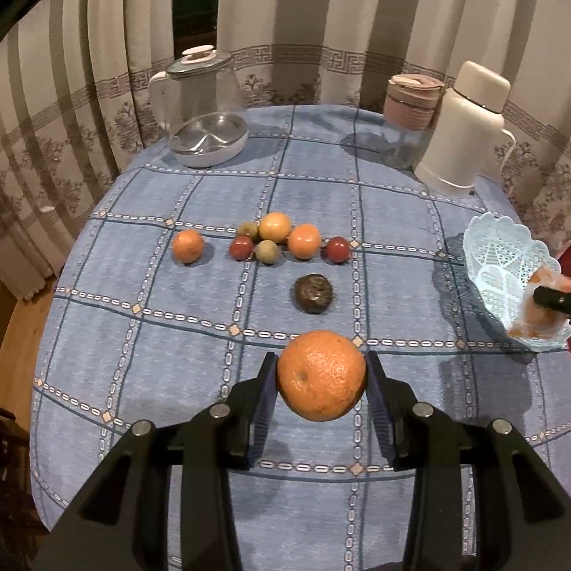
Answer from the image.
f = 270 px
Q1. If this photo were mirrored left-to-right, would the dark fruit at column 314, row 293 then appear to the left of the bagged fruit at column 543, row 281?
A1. No.

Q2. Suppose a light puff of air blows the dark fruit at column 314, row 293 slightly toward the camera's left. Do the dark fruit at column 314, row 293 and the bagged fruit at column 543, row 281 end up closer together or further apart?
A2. Further apart.

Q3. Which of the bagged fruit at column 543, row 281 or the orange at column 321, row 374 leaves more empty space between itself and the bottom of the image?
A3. The bagged fruit.

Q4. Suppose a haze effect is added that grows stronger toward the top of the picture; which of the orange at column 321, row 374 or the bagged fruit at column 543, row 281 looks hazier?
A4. The bagged fruit.

